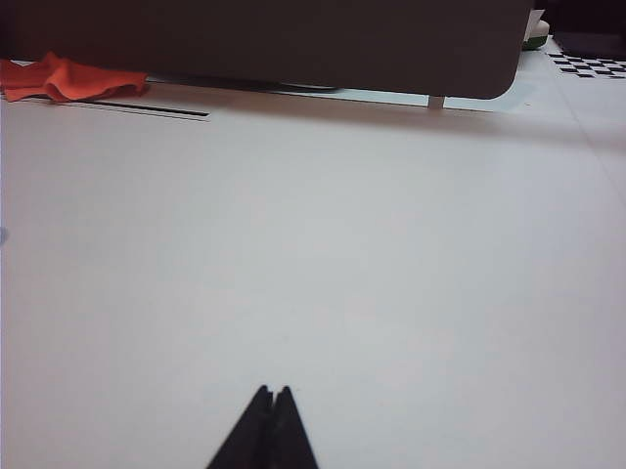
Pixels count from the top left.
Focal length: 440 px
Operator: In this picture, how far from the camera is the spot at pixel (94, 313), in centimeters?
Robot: Roughly 31.1 centimeters.
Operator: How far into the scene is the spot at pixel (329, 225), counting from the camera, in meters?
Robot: I'd estimate 0.410 meters.
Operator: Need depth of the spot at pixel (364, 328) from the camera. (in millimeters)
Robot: The spot at pixel (364, 328) sits about 301 millimeters away.
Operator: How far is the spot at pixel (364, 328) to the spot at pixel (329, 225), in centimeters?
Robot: About 13.2 centimeters.
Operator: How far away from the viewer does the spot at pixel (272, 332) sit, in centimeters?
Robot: The spot at pixel (272, 332) sits about 29.6 centimeters away.
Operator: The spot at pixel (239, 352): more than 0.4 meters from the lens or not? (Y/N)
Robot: N
